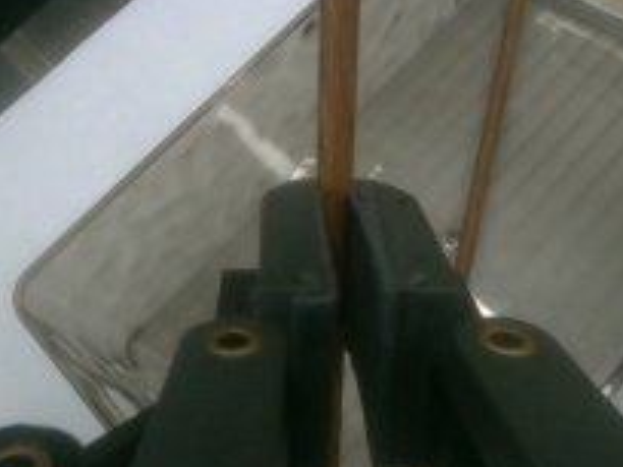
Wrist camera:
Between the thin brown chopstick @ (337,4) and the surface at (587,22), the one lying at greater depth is the surface at (587,22).
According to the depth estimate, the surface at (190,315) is 0.283 meters from the camera.
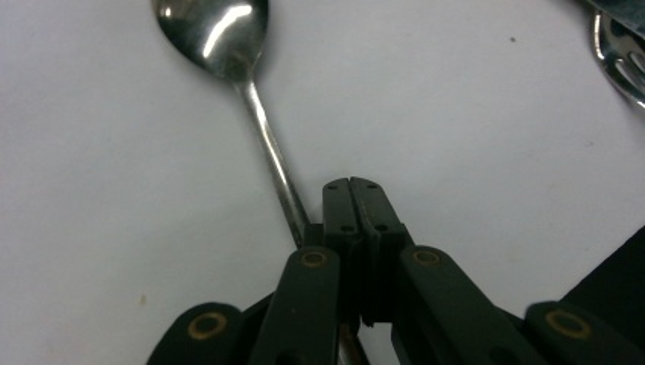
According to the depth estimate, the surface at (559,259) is 0.115 meters from the camera.
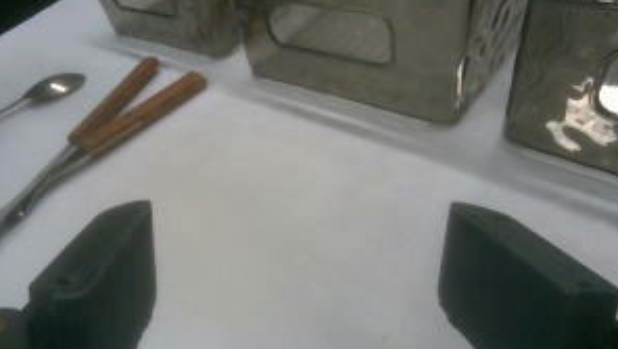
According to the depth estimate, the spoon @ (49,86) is 0.361 meters from the camera.
